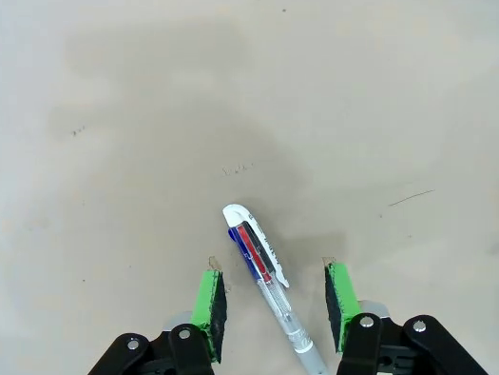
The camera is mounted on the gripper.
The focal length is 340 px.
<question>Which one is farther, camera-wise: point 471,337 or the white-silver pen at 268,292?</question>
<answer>point 471,337</answer>
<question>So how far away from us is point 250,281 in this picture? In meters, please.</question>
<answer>0.170 m</answer>
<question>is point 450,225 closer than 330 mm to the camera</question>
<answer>yes</answer>
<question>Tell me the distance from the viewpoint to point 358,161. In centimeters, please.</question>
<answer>15.6 cm</answer>
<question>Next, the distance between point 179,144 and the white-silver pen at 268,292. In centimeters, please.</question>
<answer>8.2 cm</answer>
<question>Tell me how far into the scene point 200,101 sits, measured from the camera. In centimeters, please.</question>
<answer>14.4 cm</answer>
